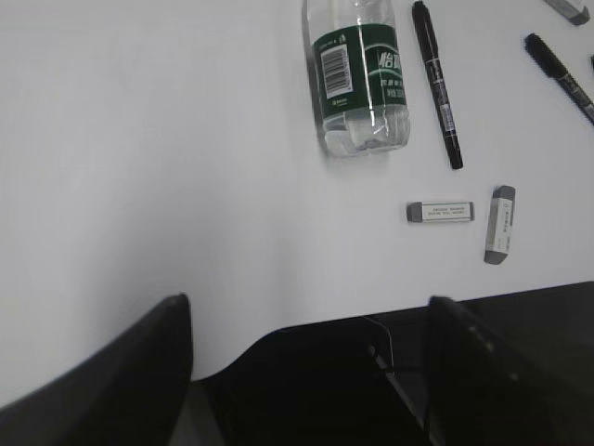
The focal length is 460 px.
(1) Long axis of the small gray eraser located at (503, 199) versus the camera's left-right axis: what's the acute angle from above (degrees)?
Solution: About 80 deg.
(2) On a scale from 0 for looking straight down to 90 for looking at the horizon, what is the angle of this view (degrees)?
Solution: About 20 deg.
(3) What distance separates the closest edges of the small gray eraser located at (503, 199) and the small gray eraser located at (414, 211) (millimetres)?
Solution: About 69 mm.
